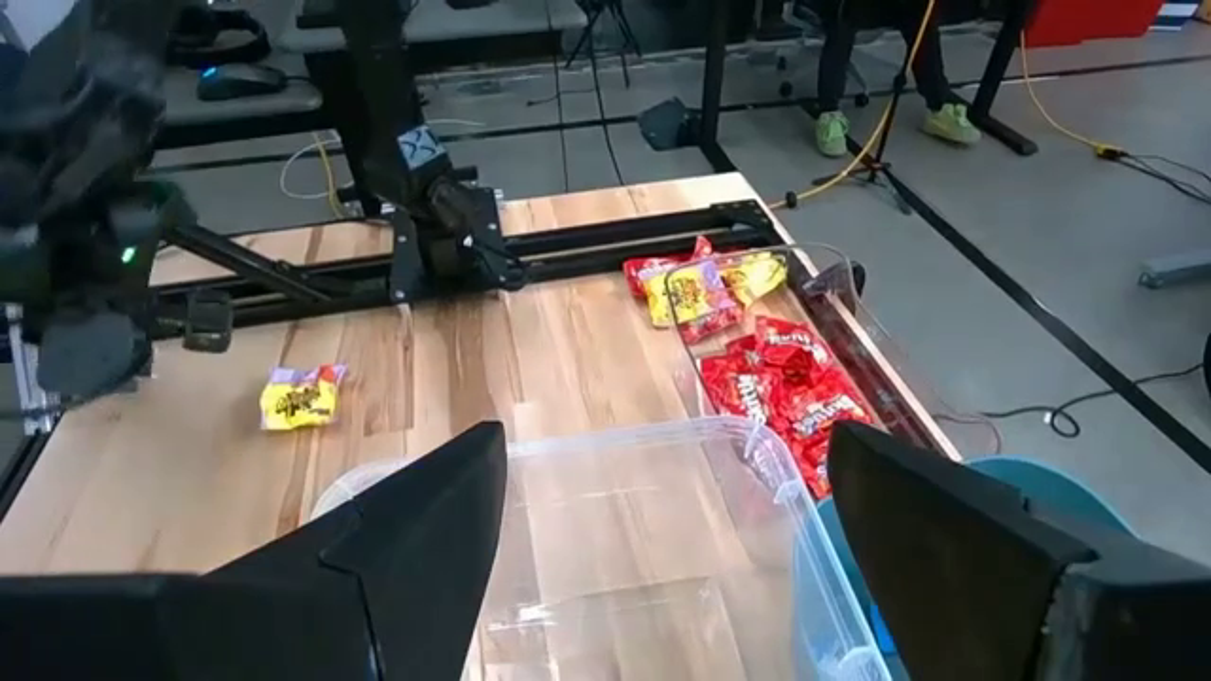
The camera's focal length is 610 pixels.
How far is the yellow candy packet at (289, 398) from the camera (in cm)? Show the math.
Actual size ≈ 6.5 cm
Opposite edges: (259, 400), (335, 396)
Apparent size = √((335 - 259)² + (400 - 396)²) = 76 px
Distance = focal length · actual size / apparent size = 610 · 6.5 / 76 = 52.2 cm
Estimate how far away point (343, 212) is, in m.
2.350
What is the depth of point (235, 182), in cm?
253.3
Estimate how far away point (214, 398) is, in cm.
56.7
